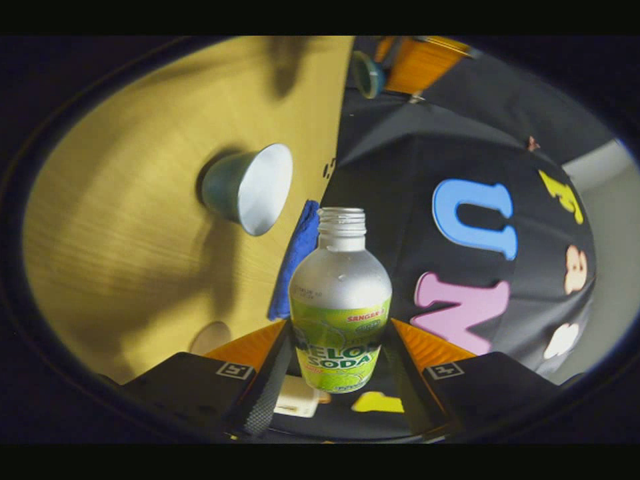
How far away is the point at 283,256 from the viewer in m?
0.379

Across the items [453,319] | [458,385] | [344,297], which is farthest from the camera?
[453,319]

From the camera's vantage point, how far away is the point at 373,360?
0.385 feet

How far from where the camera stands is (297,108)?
0.241 meters

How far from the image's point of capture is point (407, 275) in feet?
1.648

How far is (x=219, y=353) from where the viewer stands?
82 mm

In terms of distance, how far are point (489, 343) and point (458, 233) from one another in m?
0.416

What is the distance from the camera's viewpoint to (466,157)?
0.486m

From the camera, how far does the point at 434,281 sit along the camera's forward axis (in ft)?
1.550

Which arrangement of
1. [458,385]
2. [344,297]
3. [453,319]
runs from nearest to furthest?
[458,385] < [344,297] < [453,319]

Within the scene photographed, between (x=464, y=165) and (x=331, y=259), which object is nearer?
(x=331, y=259)

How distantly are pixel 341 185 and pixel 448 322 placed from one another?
0.594 meters

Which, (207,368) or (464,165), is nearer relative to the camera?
(207,368)

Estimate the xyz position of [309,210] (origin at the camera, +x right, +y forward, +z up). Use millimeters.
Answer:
(-23, 444, 75)

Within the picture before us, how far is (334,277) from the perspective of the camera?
0.105m

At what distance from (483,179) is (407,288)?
52.6 cm

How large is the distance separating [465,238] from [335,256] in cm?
56.5

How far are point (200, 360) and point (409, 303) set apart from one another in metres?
0.517

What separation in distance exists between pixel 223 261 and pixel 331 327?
0.457ft

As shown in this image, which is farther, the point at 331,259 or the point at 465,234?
the point at 465,234

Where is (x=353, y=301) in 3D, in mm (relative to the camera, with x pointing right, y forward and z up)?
(17, 100, -36)

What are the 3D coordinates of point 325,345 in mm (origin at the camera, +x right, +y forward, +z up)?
(2, 105, -71)

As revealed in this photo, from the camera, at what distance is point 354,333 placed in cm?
10.2
